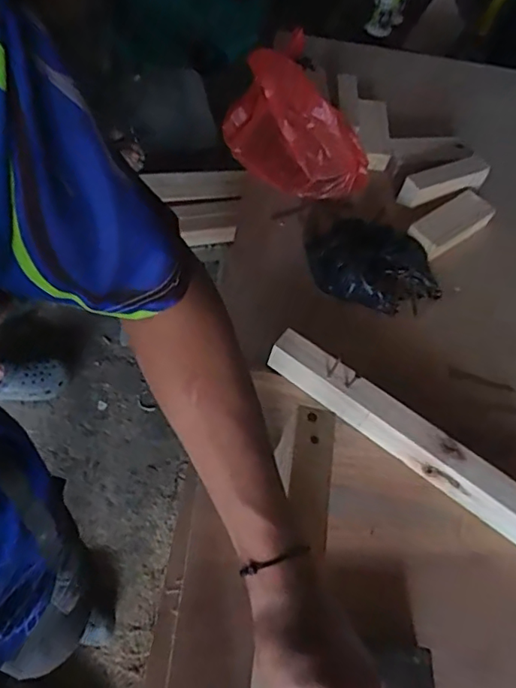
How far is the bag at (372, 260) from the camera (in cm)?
79.8
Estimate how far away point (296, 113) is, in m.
0.801
